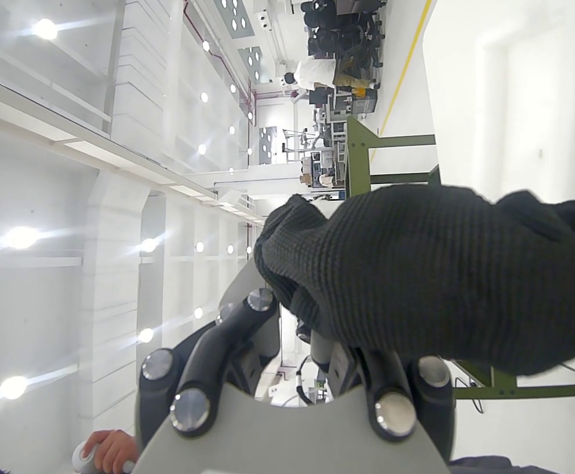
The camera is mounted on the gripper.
Q: Estimate the true distance between the black sock at (429, 272) and the point at (491, 275).
(1) 1.3 cm
(2) 5.8 cm
(3) 2.8 cm
A: 1
Q: Please tell me the depth of the point at (192, 400) as seen from the camera.
(1) 3.9 cm
(2) 10.2 cm
(3) 6.3 cm
A: 3
Q: What's the distance to the point at (300, 451) from the camera position?
(1) 11.6 cm
(2) 5.7 cm
A: 2
Q: Pick the nearer of the black sock at (429, 272) and the point at (501, 88).
(1) the black sock at (429, 272)
(2) the point at (501, 88)
A: 1
